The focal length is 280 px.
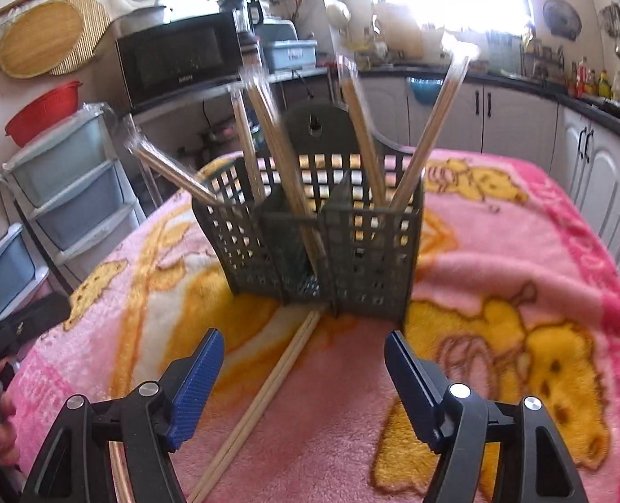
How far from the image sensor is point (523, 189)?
35.7 centimetres

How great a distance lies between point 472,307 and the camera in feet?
0.69

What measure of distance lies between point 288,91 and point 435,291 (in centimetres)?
172.9

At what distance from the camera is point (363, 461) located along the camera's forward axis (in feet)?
0.43

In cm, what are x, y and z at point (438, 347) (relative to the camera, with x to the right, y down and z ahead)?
(10.0, 7.3, 18.7)

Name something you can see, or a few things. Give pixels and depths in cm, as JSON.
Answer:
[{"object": "caddy", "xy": [352, 258], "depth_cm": 18.8}]

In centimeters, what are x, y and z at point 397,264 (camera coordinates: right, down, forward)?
(5.8, 0.8, 17.7)

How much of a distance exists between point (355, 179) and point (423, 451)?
0.21 meters

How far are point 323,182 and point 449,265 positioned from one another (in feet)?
0.47

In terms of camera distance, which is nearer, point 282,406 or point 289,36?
point 282,406

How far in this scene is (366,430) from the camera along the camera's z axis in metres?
0.15

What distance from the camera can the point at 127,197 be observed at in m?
0.73

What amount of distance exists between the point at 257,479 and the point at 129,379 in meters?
0.16

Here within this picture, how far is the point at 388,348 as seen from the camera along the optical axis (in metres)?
0.11

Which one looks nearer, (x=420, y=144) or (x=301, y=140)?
(x=420, y=144)

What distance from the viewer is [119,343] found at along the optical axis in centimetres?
23.8

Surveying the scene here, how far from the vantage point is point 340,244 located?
0.605ft

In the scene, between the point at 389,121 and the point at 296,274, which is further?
the point at 389,121
